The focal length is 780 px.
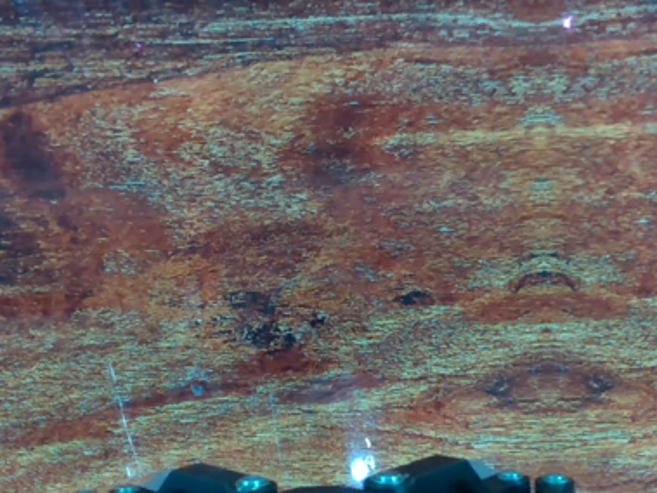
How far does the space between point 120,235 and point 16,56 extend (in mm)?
115

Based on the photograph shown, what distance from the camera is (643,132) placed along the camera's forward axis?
17.76 inches

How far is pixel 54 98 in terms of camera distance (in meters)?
0.445

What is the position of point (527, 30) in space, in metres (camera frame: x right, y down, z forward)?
(0.113, -0.122, 0.450)

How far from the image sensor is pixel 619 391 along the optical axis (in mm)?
451

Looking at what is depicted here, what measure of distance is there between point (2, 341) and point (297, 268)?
0.172 metres

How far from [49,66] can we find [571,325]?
0.331 metres

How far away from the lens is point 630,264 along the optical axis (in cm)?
45.1

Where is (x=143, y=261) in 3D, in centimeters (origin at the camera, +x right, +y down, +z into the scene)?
(-10.6, 0.8, 44.5)

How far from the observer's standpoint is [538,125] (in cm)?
45.0

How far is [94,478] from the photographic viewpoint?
443mm

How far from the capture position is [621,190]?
451mm

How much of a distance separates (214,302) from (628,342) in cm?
23.9

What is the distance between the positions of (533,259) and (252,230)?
0.531 ft

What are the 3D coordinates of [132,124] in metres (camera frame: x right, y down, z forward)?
(-0.111, -0.069, 0.445)

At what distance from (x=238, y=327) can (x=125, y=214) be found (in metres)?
0.090

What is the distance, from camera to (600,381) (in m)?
0.450

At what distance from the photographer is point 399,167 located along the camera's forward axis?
449 mm
